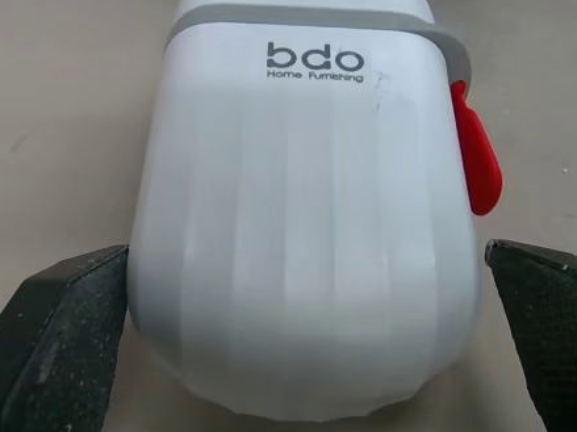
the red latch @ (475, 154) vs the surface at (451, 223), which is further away the red latch @ (475, 154)
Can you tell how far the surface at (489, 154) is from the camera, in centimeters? 11.0cm
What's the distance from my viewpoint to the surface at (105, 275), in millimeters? 88mm
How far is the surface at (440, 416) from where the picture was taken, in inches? 4.0in
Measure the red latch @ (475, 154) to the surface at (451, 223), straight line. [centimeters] 3.5cm
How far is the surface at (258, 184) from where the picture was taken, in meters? 0.086m
